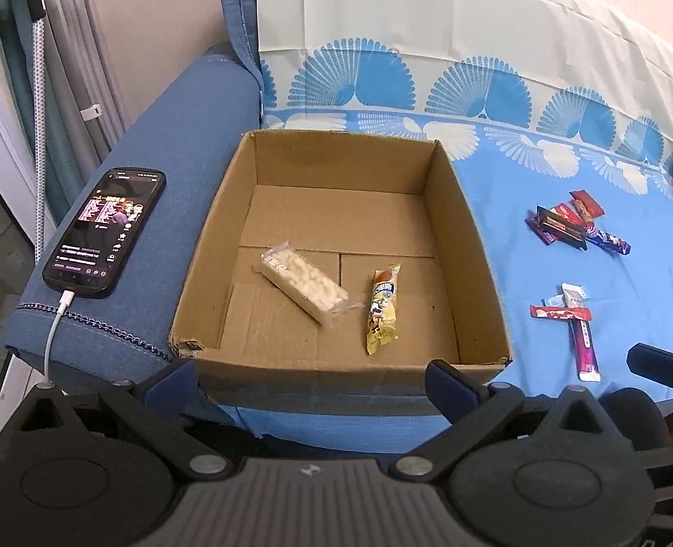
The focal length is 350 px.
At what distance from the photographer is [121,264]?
262 mm

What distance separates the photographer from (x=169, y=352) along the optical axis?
0.858 feet

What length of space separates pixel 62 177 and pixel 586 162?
1.331 m

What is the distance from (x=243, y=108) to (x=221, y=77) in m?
0.101

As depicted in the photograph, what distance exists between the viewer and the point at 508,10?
0.540 m

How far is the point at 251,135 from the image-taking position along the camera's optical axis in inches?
18.29

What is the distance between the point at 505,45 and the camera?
1.953ft

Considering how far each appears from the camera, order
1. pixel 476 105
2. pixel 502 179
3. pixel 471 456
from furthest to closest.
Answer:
pixel 476 105, pixel 502 179, pixel 471 456

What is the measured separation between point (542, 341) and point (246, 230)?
0.441 m

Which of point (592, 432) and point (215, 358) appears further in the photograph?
point (215, 358)

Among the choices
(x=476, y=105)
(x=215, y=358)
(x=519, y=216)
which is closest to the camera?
(x=215, y=358)

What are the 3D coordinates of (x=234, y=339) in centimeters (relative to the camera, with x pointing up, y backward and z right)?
(-7.3, -37.1, -11.2)

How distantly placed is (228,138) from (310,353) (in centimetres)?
32.4

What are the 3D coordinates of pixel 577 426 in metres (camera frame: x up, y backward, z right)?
(-0.042, -0.074, 0.068)

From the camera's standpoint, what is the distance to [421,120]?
2.374 feet

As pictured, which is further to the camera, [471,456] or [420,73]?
[420,73]

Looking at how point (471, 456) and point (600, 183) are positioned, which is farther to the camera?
point (600, 183)

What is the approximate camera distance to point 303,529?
1.70 inches

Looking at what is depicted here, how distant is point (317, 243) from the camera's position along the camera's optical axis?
1.550 feet

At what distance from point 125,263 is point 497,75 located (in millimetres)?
805

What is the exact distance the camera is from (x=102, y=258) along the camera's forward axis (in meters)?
0.255

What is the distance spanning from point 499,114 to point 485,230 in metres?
0.373

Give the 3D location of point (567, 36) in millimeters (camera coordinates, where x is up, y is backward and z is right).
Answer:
(563, -554, 564)
